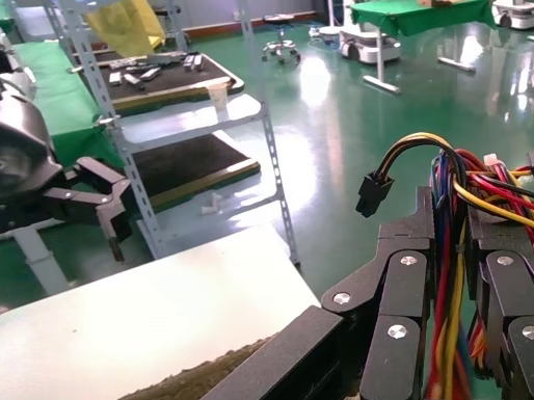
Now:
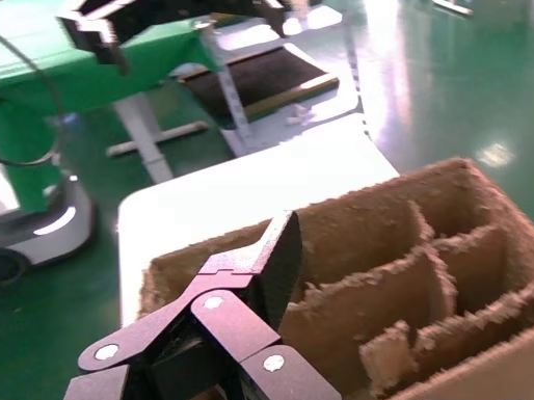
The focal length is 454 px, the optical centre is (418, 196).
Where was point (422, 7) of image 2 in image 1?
[353, 82]
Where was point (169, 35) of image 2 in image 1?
[67, 131]
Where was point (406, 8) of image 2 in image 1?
[338, 83]
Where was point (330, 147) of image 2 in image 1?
[238, 253]
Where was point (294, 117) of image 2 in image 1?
[209, 207]
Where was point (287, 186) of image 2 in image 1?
[185, 303]
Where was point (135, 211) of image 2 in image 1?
out of view
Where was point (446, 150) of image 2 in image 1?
[372, 231]
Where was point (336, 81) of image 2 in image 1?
[256, 166]
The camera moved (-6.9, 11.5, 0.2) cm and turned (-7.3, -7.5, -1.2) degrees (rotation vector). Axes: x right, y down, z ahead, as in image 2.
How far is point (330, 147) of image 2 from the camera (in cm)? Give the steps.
In image 1: (238, 253)
Lens distortion: small
Without the rotation = (238, 253) rotated by (7.3, 7.5, 1.2) degrees = (304, 191)
Parallax in y = 191 - 147 = 44 px
Pixels from centre = 191 - 196 = -5 px
Depth = (focal length × move down - pixels from centre × move ahead) / parallax = (454 × 11.5 - (-5) × 0.2) / 44 = (5221 - (-1)) / 44 = 5222 / 44 = 118.7 cm
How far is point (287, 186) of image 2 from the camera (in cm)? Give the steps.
In image 1: (185, 303)
Lens distortion: small
Without the rotation = (185, 303) rotated by (7.3, 7.5, 1.2) degrees = (258, 235)
Parallax in y = 235 - 186 = 49 px
Pixels from centre = 235 - 196 = 39 px
Depth = (focal length × move down - pixels from centre × move ahead) / parallax = (454 × 11.5 - 39 × 0.2) / 49 = (5221 - 7.8) / 49 = 5213.2 / 49 = 106.4 cm
